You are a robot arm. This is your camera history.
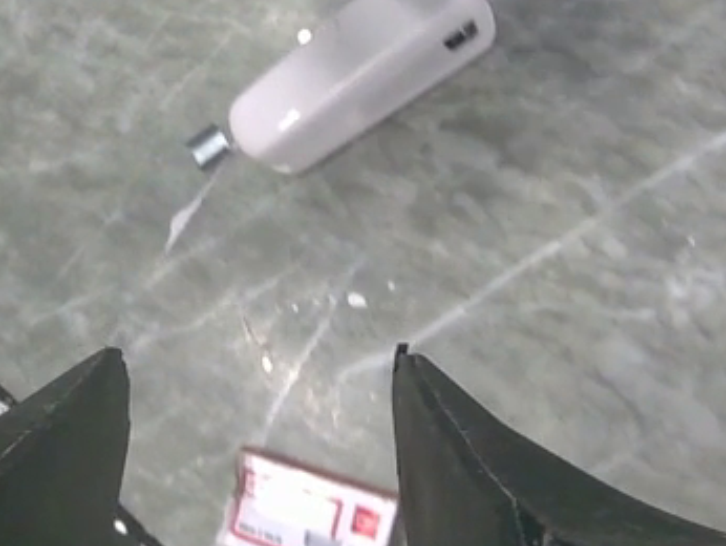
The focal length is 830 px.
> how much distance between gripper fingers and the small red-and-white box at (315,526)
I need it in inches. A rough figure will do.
approx. 7 inches
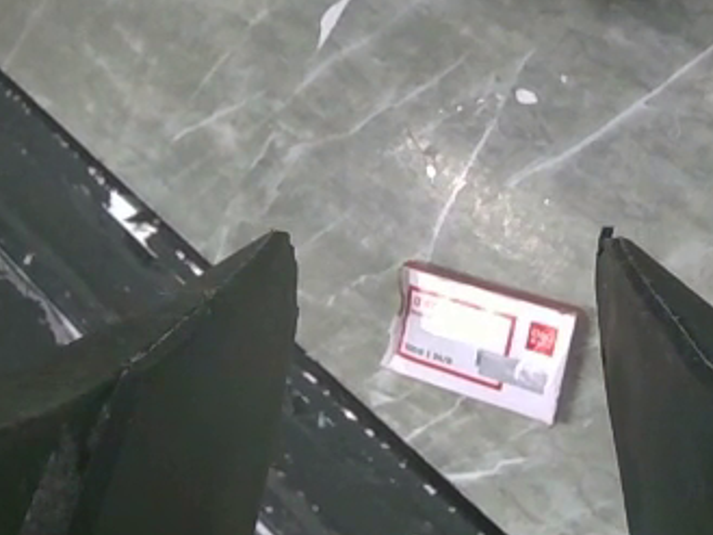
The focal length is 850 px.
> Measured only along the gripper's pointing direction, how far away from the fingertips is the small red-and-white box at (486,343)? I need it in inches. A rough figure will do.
approx. 2 inches
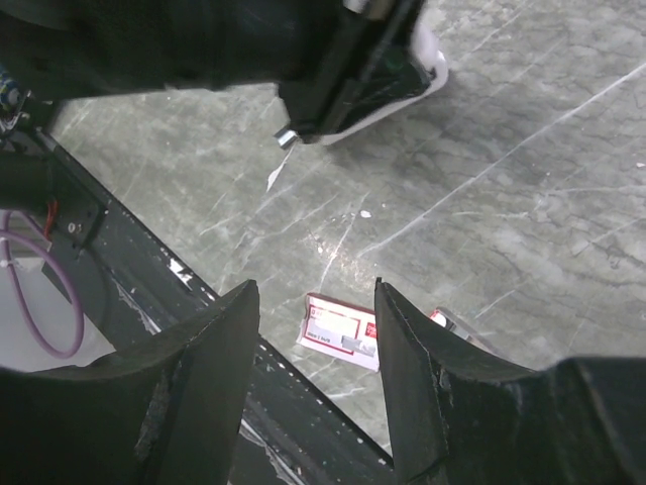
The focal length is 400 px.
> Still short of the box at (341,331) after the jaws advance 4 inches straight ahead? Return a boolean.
false
